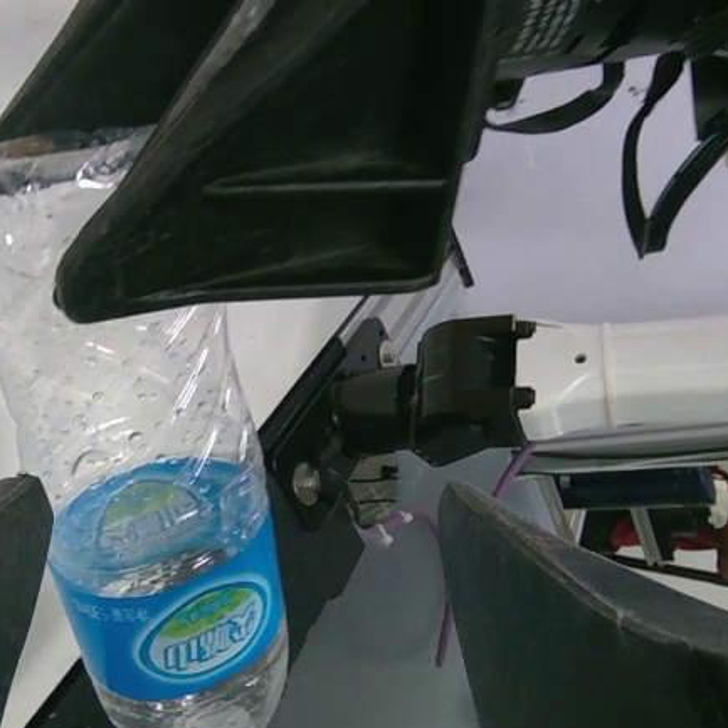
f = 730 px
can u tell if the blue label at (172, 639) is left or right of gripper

left

